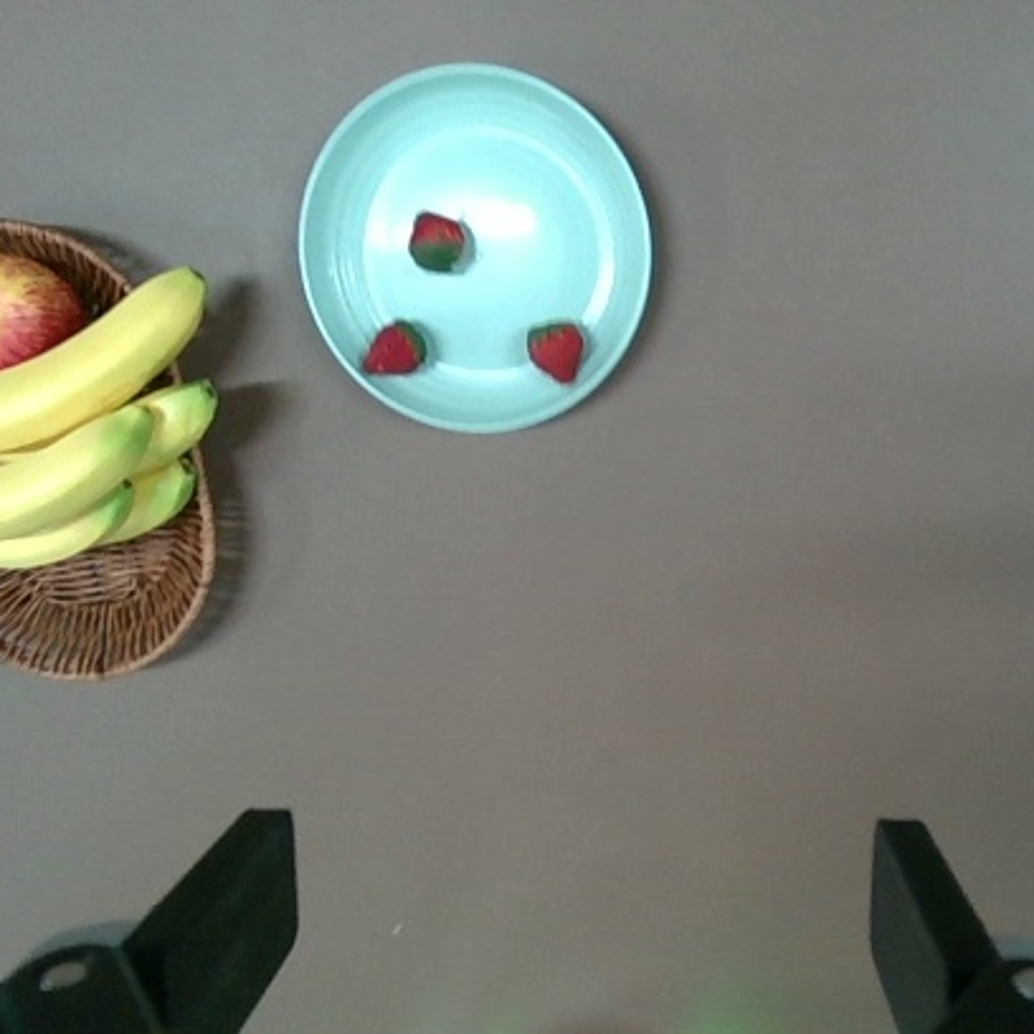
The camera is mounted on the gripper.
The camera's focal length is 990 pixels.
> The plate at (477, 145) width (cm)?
around 19.7 cm
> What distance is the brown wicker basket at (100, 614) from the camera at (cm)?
around 62.3 cm
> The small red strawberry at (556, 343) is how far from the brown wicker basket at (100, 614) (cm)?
around 34.7 cm
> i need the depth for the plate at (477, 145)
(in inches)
around 21.7 in
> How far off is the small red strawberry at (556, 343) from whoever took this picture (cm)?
around 55.1 cm
